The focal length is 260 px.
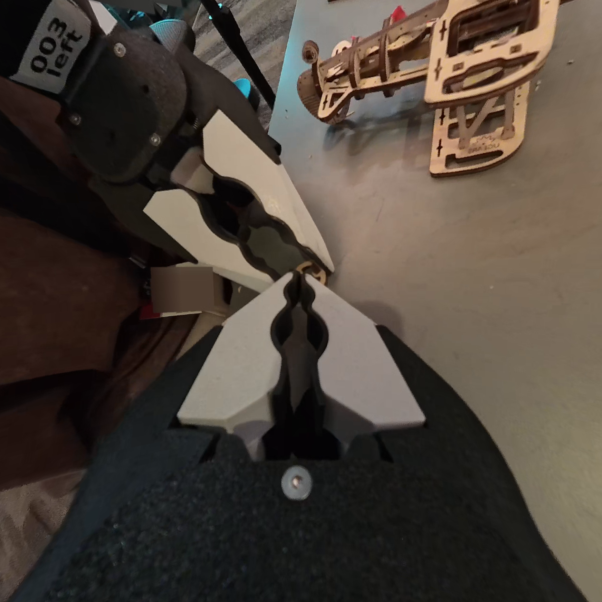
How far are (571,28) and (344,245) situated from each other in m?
0.154

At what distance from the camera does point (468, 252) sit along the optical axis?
12.5cm

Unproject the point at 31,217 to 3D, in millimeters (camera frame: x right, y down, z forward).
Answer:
(-181, -56, 176)

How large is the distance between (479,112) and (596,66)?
0.060m

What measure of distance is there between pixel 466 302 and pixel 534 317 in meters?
0.024

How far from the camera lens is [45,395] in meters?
0.214

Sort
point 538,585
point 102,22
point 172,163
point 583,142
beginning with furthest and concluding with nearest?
point 102,22, point 172,163, point 583,142, point 538,585

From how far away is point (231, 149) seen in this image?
0.137 m

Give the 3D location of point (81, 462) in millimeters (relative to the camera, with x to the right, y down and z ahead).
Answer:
(-207, 153, 245)

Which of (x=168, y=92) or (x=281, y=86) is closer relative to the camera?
(x=168, y=92)

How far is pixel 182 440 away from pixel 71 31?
0.563 ft

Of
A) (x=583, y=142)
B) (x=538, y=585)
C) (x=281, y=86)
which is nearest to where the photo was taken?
(x=538, y=585)

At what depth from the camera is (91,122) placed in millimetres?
135

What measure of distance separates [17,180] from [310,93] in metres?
0.201

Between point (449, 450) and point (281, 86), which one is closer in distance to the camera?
point (449, 450)

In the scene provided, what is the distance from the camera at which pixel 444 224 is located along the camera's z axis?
0.134m

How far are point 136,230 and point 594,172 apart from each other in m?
0.219

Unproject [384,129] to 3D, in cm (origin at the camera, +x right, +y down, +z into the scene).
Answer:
(5.5, -11.3, 17.2)

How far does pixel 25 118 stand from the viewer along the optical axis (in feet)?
0.577

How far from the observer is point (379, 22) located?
0.675ft

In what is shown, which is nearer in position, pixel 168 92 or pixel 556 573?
pixel 556 573

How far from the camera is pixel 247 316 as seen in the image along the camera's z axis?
0.101 m

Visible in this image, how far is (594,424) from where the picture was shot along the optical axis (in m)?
0.088
